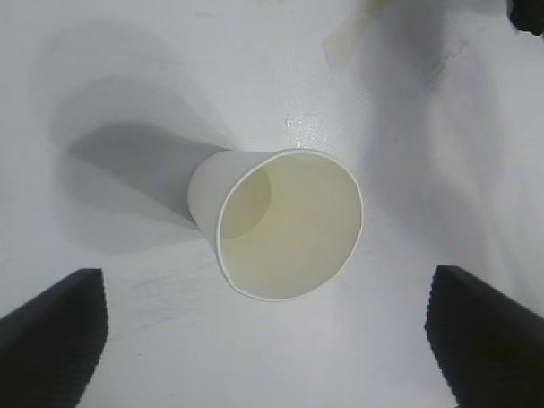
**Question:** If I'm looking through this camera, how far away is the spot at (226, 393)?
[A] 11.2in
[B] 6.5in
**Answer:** [A] 11.2in

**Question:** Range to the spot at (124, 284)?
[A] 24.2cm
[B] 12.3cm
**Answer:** [A] 24.2cm

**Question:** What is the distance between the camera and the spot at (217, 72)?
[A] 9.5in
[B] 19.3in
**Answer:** [A] 9.5in

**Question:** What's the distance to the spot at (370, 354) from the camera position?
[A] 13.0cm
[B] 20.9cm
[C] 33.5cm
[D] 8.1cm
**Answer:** [C] 33.5cm

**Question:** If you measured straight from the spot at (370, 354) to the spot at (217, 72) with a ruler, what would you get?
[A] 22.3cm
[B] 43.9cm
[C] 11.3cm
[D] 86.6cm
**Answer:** [A] 22.3cm

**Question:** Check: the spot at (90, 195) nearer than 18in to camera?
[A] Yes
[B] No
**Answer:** [A] Yes

